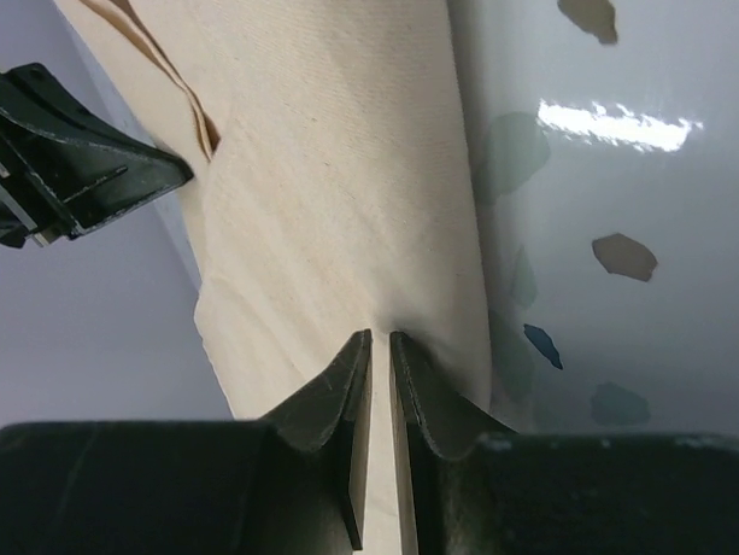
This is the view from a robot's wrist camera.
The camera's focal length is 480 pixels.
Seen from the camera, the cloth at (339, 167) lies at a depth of 5 inches.
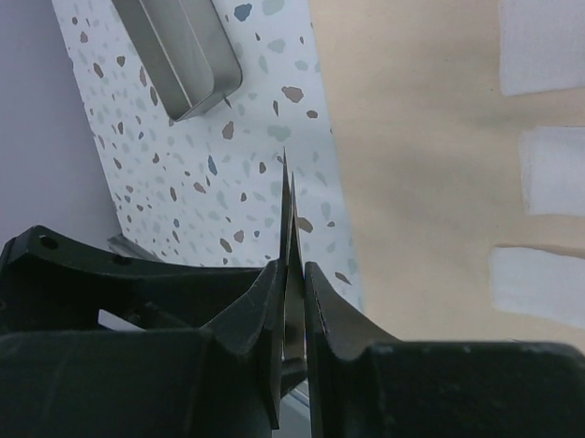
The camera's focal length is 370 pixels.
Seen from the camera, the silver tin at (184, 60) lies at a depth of 14 inches.
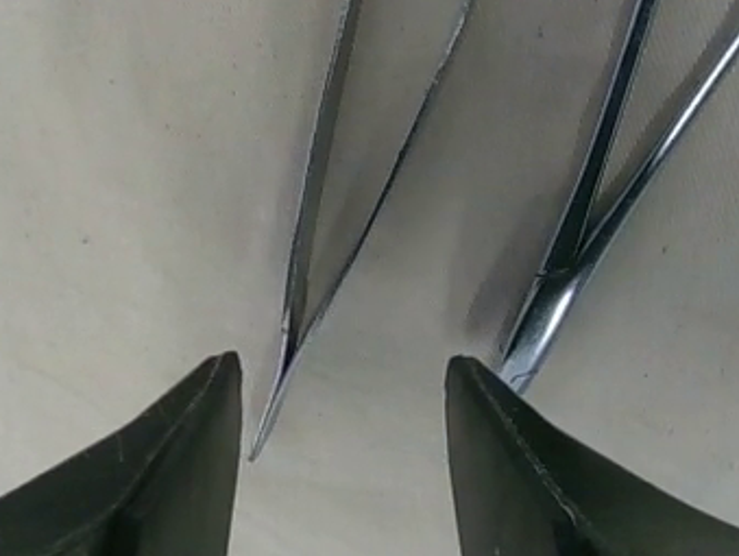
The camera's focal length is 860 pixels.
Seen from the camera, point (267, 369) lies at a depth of 7 inches.
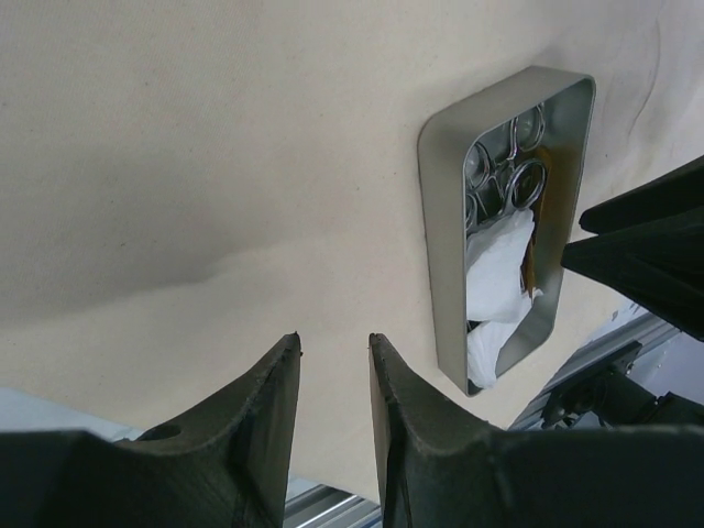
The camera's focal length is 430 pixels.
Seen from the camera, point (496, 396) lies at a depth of 16 inches.
